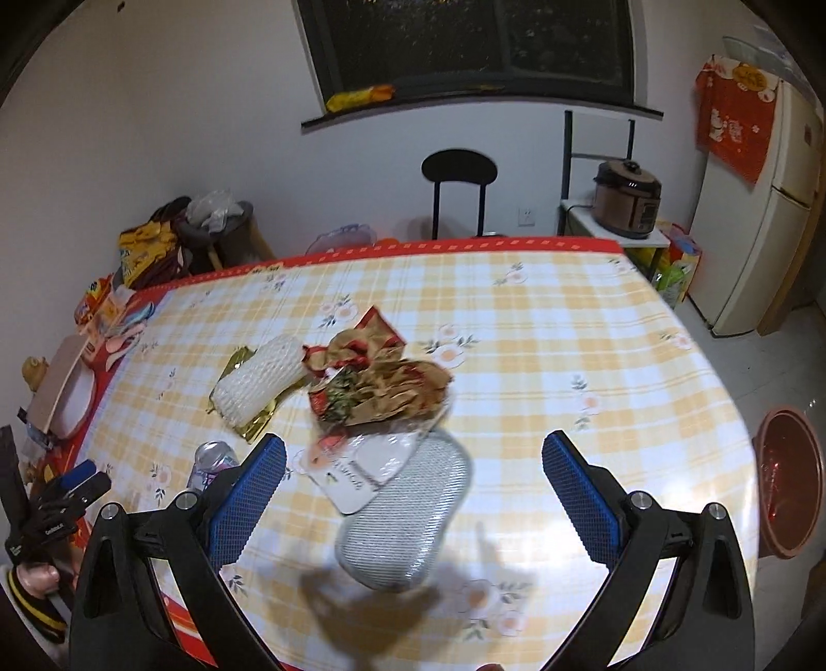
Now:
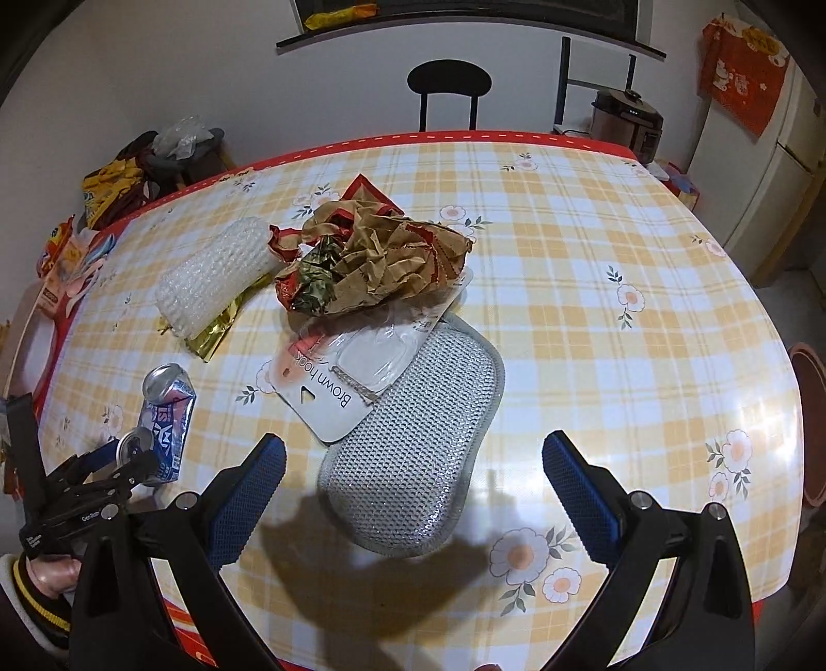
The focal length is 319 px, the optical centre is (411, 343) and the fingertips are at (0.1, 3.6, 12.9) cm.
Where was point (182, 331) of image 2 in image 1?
[233, 421]
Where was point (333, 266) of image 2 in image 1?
[352, 391]
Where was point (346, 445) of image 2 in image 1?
[358, 516]
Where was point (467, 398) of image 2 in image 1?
[445, 489]
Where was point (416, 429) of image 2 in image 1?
[408, 508]
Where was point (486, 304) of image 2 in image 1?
[467, 415]
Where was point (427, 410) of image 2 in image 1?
[416, 496]
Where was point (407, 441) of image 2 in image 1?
[401, 516]
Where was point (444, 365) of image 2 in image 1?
[430, 465]
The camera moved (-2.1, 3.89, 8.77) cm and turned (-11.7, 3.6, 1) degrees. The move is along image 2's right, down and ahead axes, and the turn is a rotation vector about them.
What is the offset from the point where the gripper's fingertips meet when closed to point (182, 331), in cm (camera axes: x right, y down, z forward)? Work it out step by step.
In image 1: (233, 421)
Lens distortion: too large to triangulate
Depth: about 22.3 cm
Right of the camera: about -19.7 cm
Down from the camera: about -1.0 cm
Offset = (right, down, depth) - fingertips = (-19.7, -1.0, 22.3) - (0.1, 3.6, 12.9) = (-19.8, -4.6, 9.4) cm
Between the fingers? no
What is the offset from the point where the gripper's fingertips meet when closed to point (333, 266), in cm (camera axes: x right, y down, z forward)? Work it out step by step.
In image 1: (352, 391)
Lens distortion: too large to triangulate
Depth: about 21.4 cm
Right of the camera: about -5.4 cm
Down from the camera: about -5.4 cm
Offset = (right, down, depth) - fingertips = (-5.4, -5.4, 21.4) - (0.1, 3.6, 12.9) = (-5.5, -9.0, 8.5) cm
Between the fingers? no
